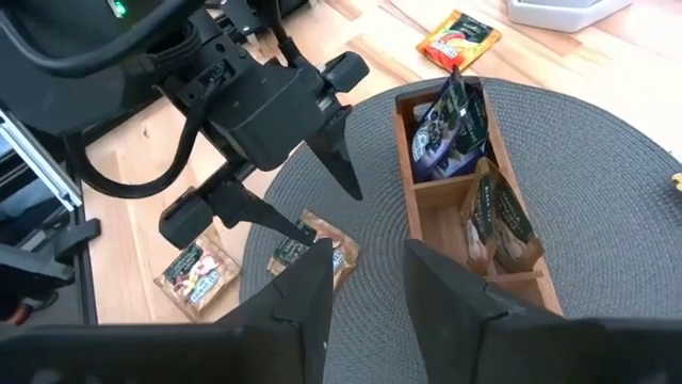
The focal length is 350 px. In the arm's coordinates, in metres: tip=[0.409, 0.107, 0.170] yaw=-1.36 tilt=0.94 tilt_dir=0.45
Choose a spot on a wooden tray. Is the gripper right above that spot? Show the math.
Wooden tray: at (434, 197)
Spot straight below the gripper: (428, 337)
Gap right in the picture ≈ 0.020 m
Gap up in the picture ≈ 0.099 m
Picture right, in the arm's axes = (cos(yaw), sin(yaw)) = (cos(-1.36), sin(-1.36)) = (0.209, -0.978)
Picture up, in the arm's axes = (-sin(yaw), cos(yaw)) = (0.978, 0.209)
Move = gap right × picture right + gap up × picture up = 0.020 × (0.209, -0.978) + 0.099 × (0.978, 0.209) = (0.101, 0.001) m
New position = tip + move = (0.409, 0.107) + (0.101, 0.001) = (0.510, 0.108) m
Length of the move = √(0.101² + 0.001²) = 0.101 m
Lined up (within 0.02 m)? 0.101 ≥ 0.02, so no
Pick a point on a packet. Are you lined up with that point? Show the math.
Packet: at (463, 37)
Spot straight below the gripper: (428, 337)
Gap right in the picture ≈ 0.080 m
Gap up in the picture ≈ 0.313 m
Picture right, in the arm's axes = (cos(yaw), sin(yaw)) = (cos(-1.36), sin(-1.36)) = (0.209, -0.978)
Picture up, in the arm's axes = (-sin(yaw), cos(yaw)) = (0.978, 0.209)
Move = gap right × picture right + gap up × picture up = 0.080 × (0.209, -0.978) + 0.313 × (0.978, 0.209) = (0.323, -0.013) m
New position = tip + move = (0.409, 0.107) + (0.323, -0.013) = (0.732, 0.094) m
Length of the move = √(0.323² + (-0.013)²) = 0.323 m
Lined up (within 0.02 m)? 0.323 ≥ 0.02, so no
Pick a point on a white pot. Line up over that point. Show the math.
White pot: at (581, 16)
Spot straight below the gripper: (428, 337)
Gap right in the picture ≈ 0.188 m
Gap up in the picture ≈ 0.287 m
Picture right, in the arm's axes = (cos(yaw), sin(yaw)) = (cos(-1.36), sin(-1.36)) = (0.209, -0.978)
Picture up, in the arm's axes = (-sin(yaw), cos(yaw)) = (0.978, 0.209)
Move = gap right × picture right + gap up × picture up = 0.188 × (0.209, -0.978) + 0.287 × (0.978, 0.209) = (0.320, -0.124) m
New position = tip + move = (0.409, 0.107) + (0.320, -0.124) = (0.729, -0.017) m
Length of the move = √(0.320² + (-0.124)²) = 0.343 m
Lined up before the move (within 0.02 m)? 0.343 ≥ 0.02, so no
